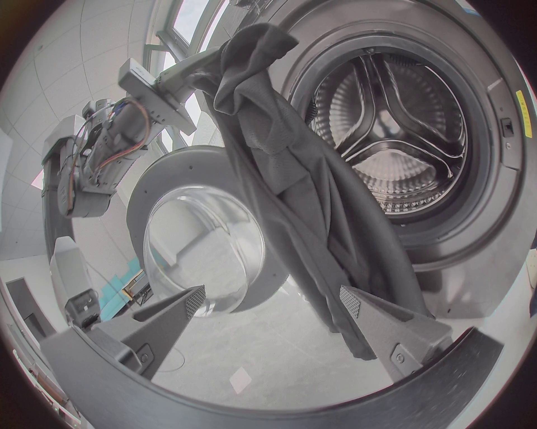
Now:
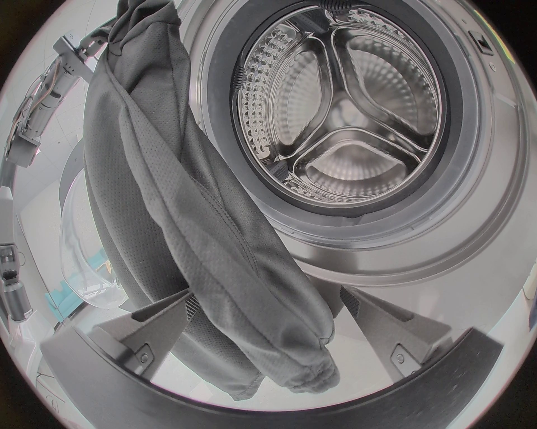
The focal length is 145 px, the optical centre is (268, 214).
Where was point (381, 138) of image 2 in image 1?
[416, 147]
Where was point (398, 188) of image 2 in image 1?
[432, 205]
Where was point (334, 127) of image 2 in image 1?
[376, 137]
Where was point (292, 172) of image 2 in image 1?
hidden
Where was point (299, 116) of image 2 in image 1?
[342, 126]
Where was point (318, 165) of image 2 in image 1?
[361, 168]
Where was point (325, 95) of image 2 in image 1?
[367, 109]
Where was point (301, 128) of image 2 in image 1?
[345, 137]
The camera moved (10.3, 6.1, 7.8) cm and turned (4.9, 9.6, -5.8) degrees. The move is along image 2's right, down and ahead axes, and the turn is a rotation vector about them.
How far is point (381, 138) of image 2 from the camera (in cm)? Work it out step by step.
Match in image 1: (416, 147)
Lens distortion: too large to triangulate
Depth by eye: about 27.1 cm
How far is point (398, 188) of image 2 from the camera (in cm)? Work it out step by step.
Match in image 1: (432, 205)
Lens distortion: too large to triangulate
Depth by eye: about 14.3 cm
